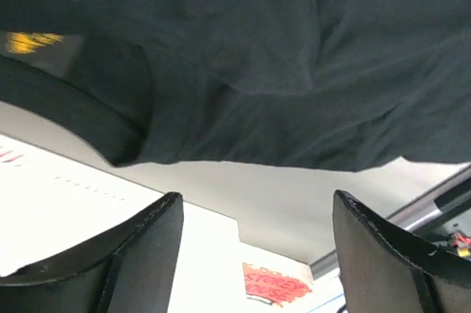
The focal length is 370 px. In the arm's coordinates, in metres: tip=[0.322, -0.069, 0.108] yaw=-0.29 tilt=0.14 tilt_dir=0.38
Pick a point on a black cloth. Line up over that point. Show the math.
Black cloth: pixel (337, 48)
Spot straight below the gripper: (242, 99)
Error right in the picture ≈ 0.054 m
Error up in the picture ≈ 0.014 m
Picture right, in the arm's axes = (cos(yaw), sin(yaw)) = (cos(-0.29), sin(-0.29)) = (0.958, -0.286)
Picture up, in the arm's axes = (-sin(yaw), cos(yaw)) = (0.286, 0.958)
Move = error right * picture right + error up * picture up = 0.054 * (0.958, -0.286) + 0.014 * (0.286, 0.958) = (0.056, -0.002) m
Goal = tip + move = (0.322, -0.069) + (0.056, -0.002) = (0.378, -0.071) m
Distance to move = sqrt(0.056^2 + (-0.002)^2) = 0.056 m
Lined up before the move (within 0.02 m)? 0.056 >= 0.02, so no
